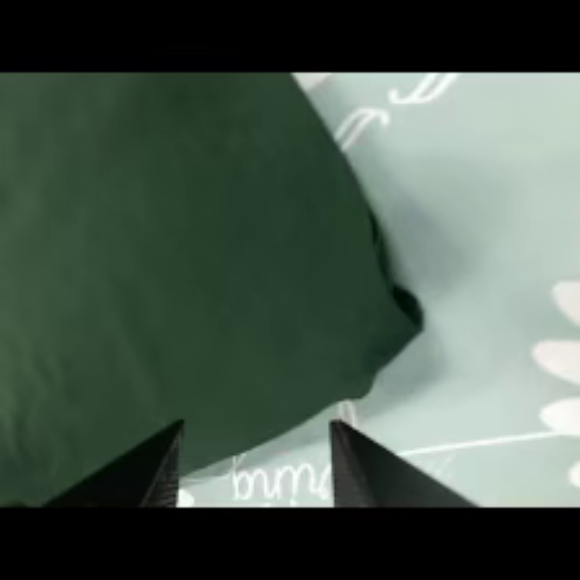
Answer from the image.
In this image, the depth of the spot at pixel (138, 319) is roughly 29 cm.
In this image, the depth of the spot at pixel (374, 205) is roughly 20 cm.
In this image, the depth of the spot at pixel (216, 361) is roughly 27 cm.
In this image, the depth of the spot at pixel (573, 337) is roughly 18 cm.
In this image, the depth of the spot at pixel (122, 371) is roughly 32 cm.
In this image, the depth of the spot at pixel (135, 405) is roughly 32 cm.
